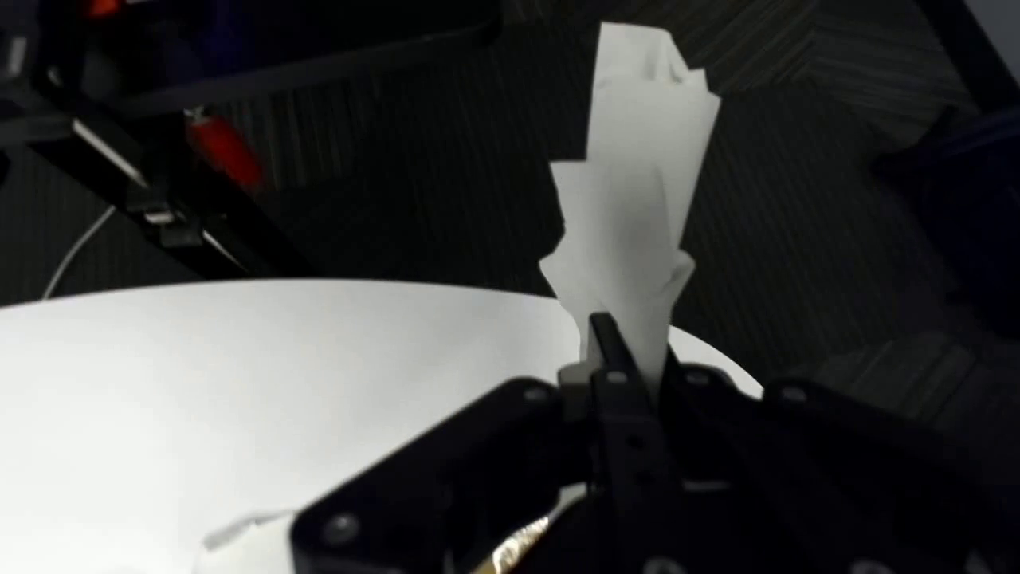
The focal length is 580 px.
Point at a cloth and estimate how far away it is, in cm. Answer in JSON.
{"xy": [625, 215], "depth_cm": 16.0}
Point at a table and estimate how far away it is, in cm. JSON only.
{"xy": [240, 383], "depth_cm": 36.6}
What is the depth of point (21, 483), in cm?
34.5
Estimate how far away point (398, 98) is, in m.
1.488
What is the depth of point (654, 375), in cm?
13.8
